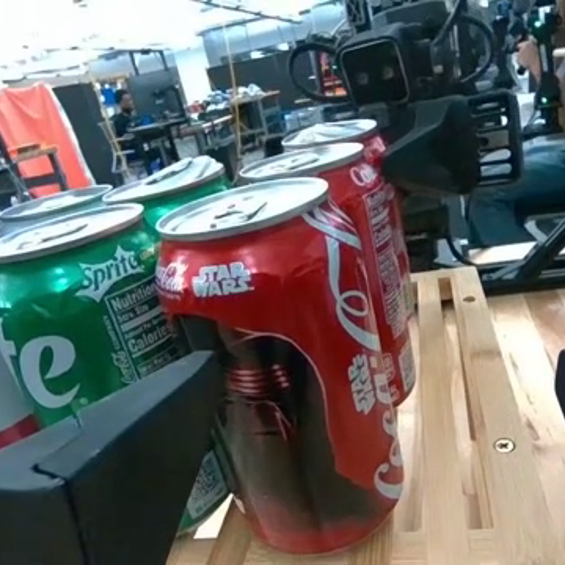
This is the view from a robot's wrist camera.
Prompt: The green can at <187, 181> — how much sideways and how much up or down to line up?
Response: left 7.7 cm, then up 2.5 cm

Prompt: The red Coca-Cola can at <264, 289> — how much sideways and how much up or down to line up?
Response: left 3.1 cm, then up 0.9 cm

Prompt: Along the direction of approach, how far does the red Coca-Cola can at <264, 289> lie ahead of the tips?
Response: approx. 2.9 cm

